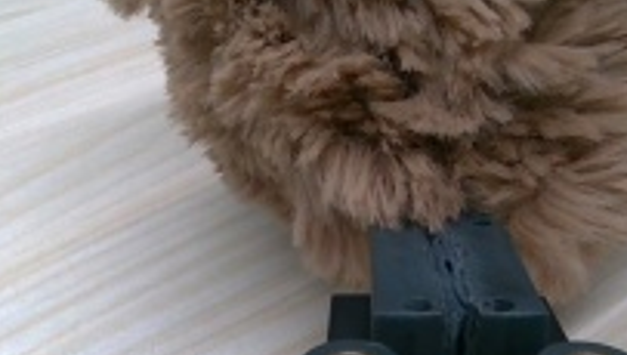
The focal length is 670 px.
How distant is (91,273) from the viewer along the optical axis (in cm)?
17.9

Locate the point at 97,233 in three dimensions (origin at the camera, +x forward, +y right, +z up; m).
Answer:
(0.191, -0.059, -0.016)

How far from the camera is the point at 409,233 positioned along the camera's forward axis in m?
0.096

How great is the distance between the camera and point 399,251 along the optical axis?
0.092m

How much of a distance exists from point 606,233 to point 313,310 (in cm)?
8.2

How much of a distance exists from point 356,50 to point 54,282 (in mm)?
110

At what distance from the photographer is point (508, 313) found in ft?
0.245

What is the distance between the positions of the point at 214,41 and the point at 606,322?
0.108 metres

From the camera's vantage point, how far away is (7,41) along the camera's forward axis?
0.292 m

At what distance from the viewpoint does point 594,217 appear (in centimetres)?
9.5

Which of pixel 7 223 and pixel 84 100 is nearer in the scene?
pixel 7 223

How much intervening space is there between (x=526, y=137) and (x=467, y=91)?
1.2 centimetres

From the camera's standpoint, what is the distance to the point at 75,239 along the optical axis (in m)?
0.190

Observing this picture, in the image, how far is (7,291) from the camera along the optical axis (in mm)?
177

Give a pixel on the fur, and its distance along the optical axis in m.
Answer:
(446,44), 0.106 m

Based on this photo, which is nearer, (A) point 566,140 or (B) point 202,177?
(A) point 566,140

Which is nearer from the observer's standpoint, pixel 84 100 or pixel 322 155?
pixel 322 155

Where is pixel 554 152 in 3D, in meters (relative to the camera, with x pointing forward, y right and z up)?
(0.102, 0.038, 0.004)
